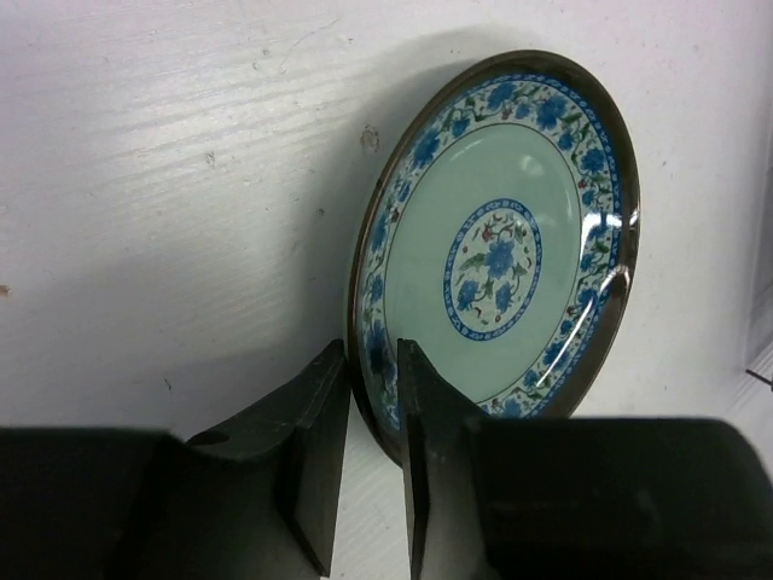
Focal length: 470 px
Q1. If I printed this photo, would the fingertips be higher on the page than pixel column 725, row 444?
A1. yes

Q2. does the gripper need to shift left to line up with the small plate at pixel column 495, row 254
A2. no

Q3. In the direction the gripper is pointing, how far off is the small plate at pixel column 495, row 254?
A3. 4 centimetres

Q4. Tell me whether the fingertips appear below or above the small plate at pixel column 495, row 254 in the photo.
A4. below

